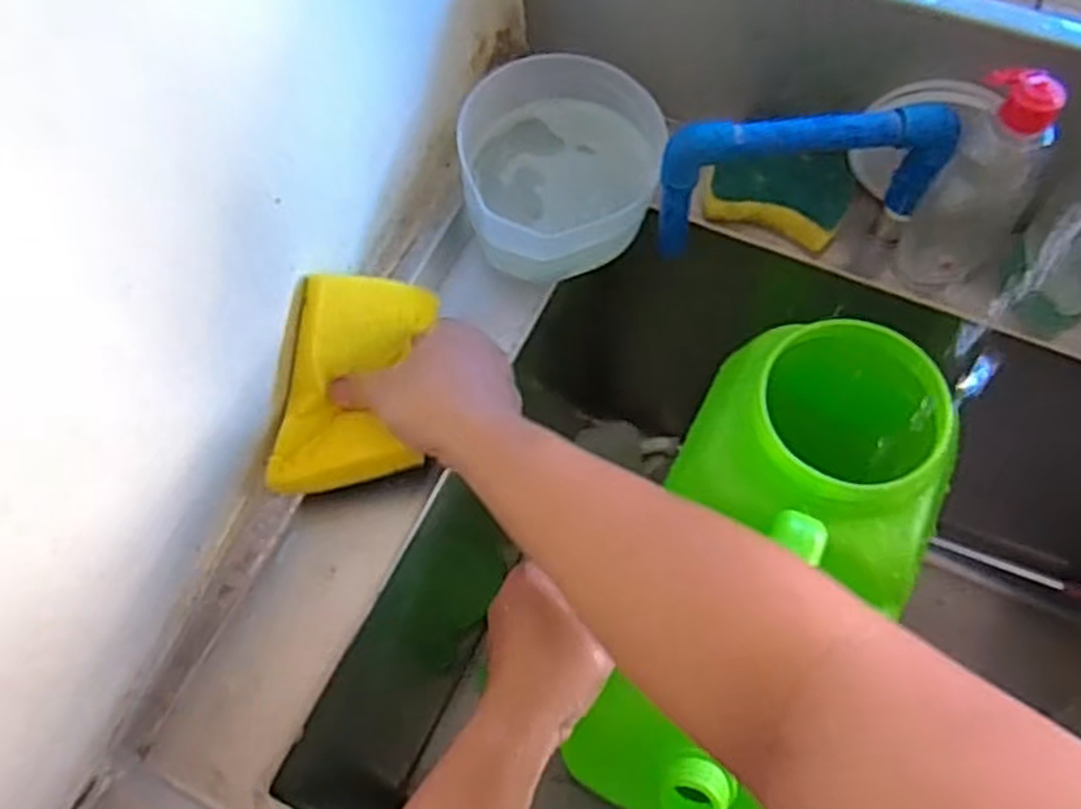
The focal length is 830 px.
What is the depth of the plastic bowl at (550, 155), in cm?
59.1
